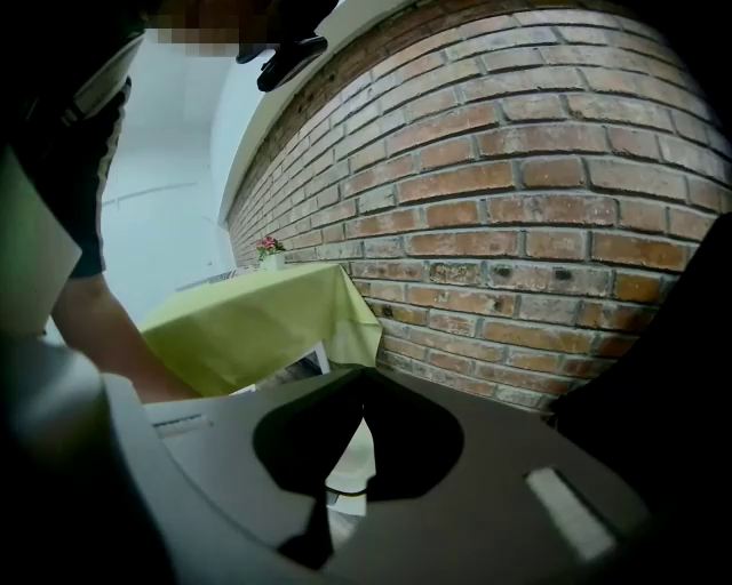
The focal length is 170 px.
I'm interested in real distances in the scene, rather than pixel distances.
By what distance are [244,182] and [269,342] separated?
1.355 meters

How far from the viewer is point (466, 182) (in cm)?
26.2

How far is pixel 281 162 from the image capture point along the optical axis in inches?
25.08

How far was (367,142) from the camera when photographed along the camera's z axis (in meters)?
0.358

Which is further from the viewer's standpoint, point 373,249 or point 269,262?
point 269,262

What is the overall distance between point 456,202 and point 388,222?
16.3cm

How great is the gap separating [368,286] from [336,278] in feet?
0.359

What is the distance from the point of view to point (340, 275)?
1.788 feet

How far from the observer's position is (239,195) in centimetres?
121.7

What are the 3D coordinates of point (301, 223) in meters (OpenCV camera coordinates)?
(-0.263, -0.253, 0.652)

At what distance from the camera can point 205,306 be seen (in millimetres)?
275

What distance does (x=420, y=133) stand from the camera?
0.905 feet

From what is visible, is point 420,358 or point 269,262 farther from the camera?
point 269,262

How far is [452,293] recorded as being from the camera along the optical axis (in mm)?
345

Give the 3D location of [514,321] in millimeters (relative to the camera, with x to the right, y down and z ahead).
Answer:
(287, 70, 273)

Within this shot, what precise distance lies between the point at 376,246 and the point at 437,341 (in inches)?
11.29

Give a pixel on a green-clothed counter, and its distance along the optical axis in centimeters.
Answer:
(252, 320), 34.7 centimeters

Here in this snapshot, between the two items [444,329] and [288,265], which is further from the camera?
[288,265]
